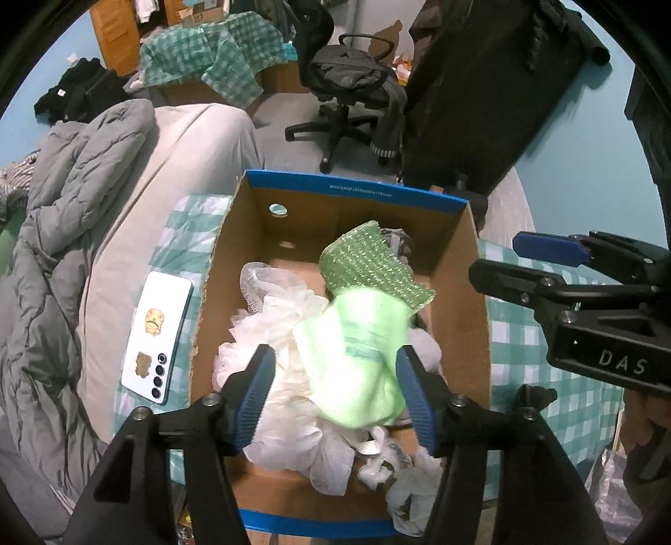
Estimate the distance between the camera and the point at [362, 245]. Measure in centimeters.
24.7
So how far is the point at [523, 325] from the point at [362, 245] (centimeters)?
27.7
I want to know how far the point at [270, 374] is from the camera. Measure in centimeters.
10.8
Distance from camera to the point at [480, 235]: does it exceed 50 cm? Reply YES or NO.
YES
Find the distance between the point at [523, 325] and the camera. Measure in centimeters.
30.3
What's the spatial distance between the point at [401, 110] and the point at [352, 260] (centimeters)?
103.4
